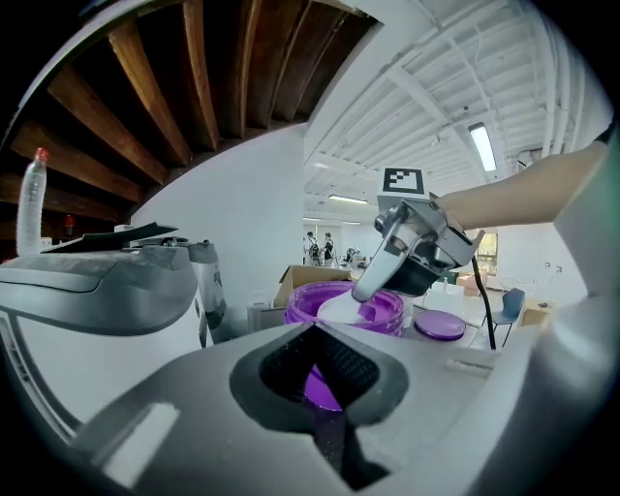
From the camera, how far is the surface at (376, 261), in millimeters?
about 159 mm
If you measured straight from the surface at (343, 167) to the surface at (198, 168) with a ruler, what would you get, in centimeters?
about 211.8 cm
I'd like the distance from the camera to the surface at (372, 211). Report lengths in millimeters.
about 4510 mm
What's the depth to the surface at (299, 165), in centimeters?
about 144.9 cm
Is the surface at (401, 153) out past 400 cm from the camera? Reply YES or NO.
NO
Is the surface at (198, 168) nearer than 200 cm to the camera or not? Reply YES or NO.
YES
